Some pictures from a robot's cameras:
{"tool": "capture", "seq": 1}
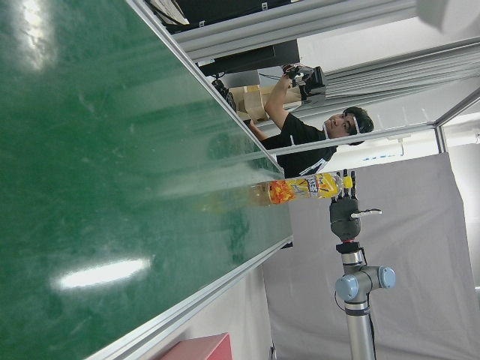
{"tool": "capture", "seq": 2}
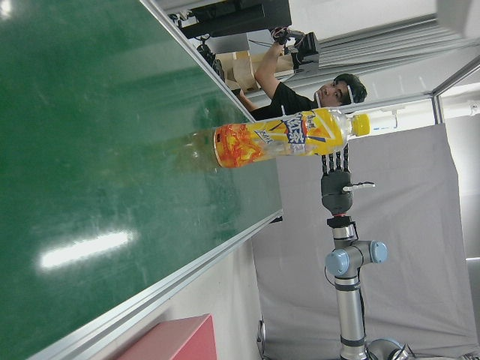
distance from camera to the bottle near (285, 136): 50.9 centimetres
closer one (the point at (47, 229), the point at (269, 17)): the point at (47, 229)
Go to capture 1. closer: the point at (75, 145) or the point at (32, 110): the point at (32, 110)
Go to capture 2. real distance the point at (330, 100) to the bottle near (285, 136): 127.5 centimetres
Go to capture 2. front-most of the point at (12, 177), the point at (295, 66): the point at (12, 177)
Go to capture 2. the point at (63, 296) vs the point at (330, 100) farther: the point at (330, 100)
